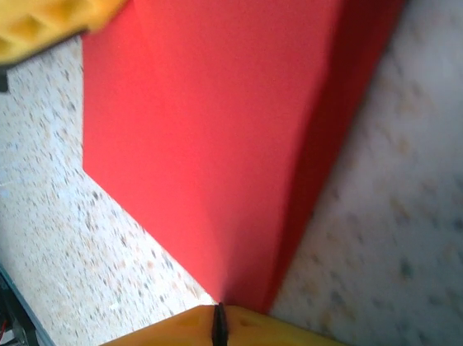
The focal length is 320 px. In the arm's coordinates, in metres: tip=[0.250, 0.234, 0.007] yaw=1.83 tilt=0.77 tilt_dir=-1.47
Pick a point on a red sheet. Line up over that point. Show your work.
Red sheet: pixel (219, 106)
Going straight down, the gripper lands at: (225, 316)
Gap right in the image ≈ 0.006 m
Gap up in the image ≈ 0.059 m
Image right, in the arm's axes = (cos(yaw), sin(yaw)) = (cos(1.83), sin(1.83)) = (-0.256, 0.967)
Image up, in the arm's axes = (-sin(yaw), cos(yaw)) = (-0.967, -0.256)
Move = gap right × image right + gap up × image up = 0.006 × (-0.256, 0.967) + 0.059 × (-0.967, -0.256) = (-0.059, -0.009) m
Target = tip + move = (0.250, 0.234) + (-0.059, -0.009) = (0.191, 0.225) m
Length of the move = √((-0.059)² + (-0.009)²) = 0.060 m
Already lined up (within 0.02 m)? 0.060 ≥ 0.02, so no
